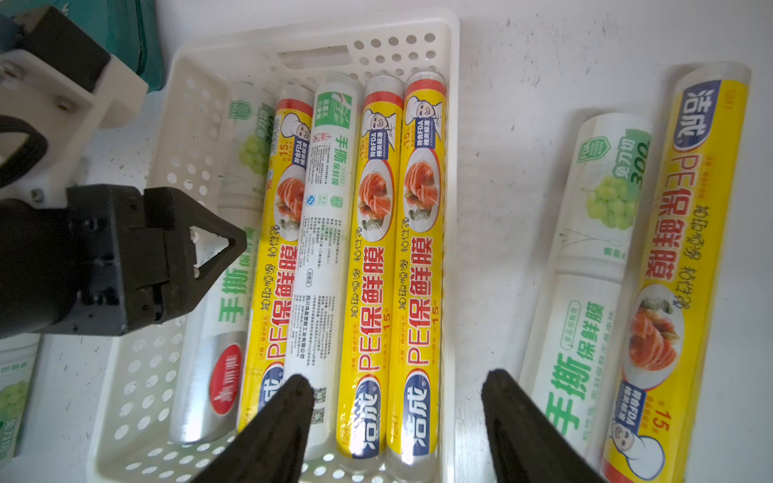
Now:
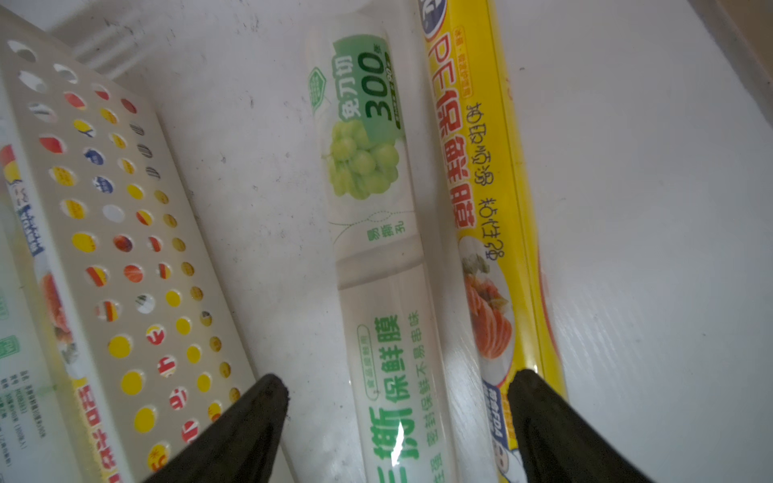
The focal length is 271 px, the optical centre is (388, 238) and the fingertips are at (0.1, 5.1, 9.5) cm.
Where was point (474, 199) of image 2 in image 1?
[677, 263]
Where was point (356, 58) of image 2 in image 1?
[637, 144]
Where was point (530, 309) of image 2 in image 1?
[695, 351]
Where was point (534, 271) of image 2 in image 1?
[706, 329]
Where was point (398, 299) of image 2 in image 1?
[607, 298]
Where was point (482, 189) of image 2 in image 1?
[688, 260]
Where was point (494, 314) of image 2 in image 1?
[663, 342]
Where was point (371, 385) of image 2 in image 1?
[568, 340]
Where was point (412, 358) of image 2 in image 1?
[602, 338]
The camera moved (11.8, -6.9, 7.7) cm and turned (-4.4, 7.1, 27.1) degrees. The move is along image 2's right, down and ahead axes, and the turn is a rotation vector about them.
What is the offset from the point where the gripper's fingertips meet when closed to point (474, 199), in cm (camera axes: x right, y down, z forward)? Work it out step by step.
In image 1: (677, 263)
Lens distortion: small
With the camera's turn undone = (677, 263) rotated by (4.4, -7.1, -27.1) degrees = (595, 127)
Shift in x = 595 - 474 = 121 px
Pixels from centre = 595 - 388 = 207 px
Depth = (focal length * move right - pixels from centre * move ahead) / shift = (271 * 11.8 - 207 * 7.7) / 121 = (3197.8 - 1593.9) / 121 = 1603.9 / 121 = 13.3 cm
Right of the camera = (x - centre x) * depth / focal length = (474 - 388) * 13.3 / 271 = 4.2 cm
Down from the camera = (y - centre y) * depth / focal length = (199 - 238) * 13.3 / 271 = -1.9 cm
From the fingertips = (right, down, depth) - fingertips = (4.2, -1.9, 13.3) - (0.1, 5.1, 9.5) = (4.1, -7.0, 3.8) cm
Would closing now pinch that exact spot? no
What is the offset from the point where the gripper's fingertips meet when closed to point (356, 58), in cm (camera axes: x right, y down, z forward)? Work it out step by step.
In image 1: (637, 144)
Lens distortion: small
With the camera's turn undone = (637, 144) rotated by (4.4, -7.1, -27.1) degrees = (522, 38)
Shift in x = 522 - 356 = 166 px
Pixels from centre = 522 - 388 = 134 px
Depth = (focal length * move right - pixels from centre * move ahead) / shift = (271 * 11.8 - 134 * 7.7) / 166 = (3197.8 - 1031.8) / 166 = 2166 / 166 = 13.0 cm
Right of the camera ≈ -1.6 cm
Down from the camera ≈ -8.0 cm
From the fingertips = (right, down, depth) - fingertips = (-1.6, -8.0, 13.0) - (0.1, 5.1, 9.5) = (-1.7, -13.1, 3.5) cm
Would closing now pinch that exact spot? no
